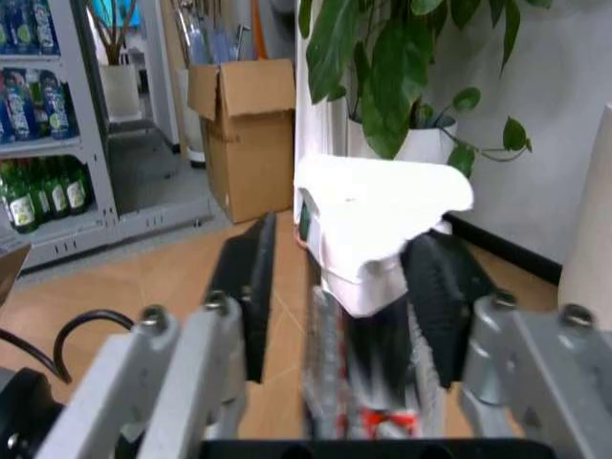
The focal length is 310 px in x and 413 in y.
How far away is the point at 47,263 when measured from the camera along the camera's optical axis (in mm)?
1260

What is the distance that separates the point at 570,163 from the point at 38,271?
6.473ft

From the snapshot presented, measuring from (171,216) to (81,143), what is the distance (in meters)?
0.406

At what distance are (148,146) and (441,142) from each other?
2396mm

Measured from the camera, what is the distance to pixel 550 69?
1.013m

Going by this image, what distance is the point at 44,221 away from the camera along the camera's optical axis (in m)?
1.293

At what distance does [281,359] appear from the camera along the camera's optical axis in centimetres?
86.7

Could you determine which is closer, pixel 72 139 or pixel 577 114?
pixel 577 114

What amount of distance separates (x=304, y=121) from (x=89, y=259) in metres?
1.017

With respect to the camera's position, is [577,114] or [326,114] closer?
[577,114]

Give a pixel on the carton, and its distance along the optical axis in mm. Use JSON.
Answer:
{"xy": [258, 153], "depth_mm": 1484}

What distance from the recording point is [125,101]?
3203 millimetres

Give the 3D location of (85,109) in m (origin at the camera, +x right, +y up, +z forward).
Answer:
(-0.832, 0.346, 1.165)

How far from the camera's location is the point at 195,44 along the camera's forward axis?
1.730 m

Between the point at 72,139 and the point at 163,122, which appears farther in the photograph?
the point at 163,122

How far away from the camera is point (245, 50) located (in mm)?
1799

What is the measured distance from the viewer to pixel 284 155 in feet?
5.109

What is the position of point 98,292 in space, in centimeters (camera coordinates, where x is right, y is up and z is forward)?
(-75.8, -17.1, 112.6)
